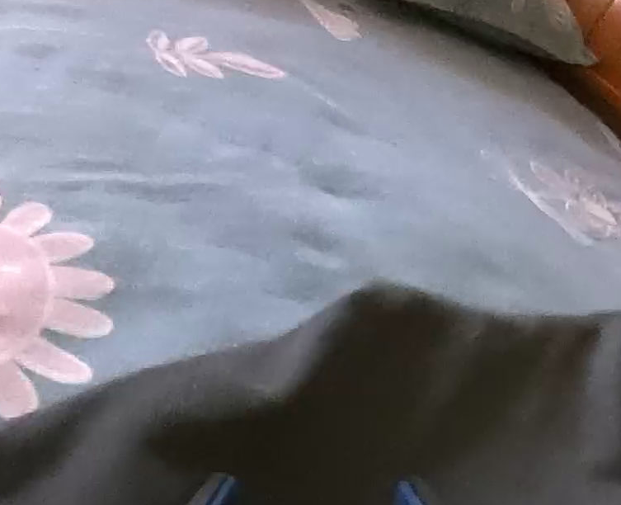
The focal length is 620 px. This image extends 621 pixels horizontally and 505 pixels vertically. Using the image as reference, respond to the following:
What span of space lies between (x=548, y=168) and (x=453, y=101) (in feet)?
0.400

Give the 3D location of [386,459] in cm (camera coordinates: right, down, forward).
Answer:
(2.6, 7.1, 20.3)

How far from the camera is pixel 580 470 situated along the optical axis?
0.848 ft

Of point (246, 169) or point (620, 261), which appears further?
point (620, 261)

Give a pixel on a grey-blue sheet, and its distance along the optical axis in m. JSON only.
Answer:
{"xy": [160, 133], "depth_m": 0.349}

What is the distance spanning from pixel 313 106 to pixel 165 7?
0.616 ft

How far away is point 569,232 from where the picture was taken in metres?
0.494

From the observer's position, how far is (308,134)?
41.6 cm

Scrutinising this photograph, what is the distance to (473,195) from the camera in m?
0.455

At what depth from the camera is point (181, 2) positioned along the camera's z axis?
0.551 metres

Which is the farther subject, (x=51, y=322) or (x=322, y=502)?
(x=51, y=322)

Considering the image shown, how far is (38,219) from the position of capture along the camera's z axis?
10.00 inches

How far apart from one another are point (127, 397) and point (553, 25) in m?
0.997

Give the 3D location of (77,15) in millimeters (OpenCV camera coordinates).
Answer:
(-185, -197, 448)

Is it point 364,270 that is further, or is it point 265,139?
point 265,139

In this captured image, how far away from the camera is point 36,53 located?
37.3 cm

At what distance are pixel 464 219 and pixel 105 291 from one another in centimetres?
26.2

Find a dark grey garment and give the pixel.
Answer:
(406,396)

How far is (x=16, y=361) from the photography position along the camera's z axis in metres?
0.195
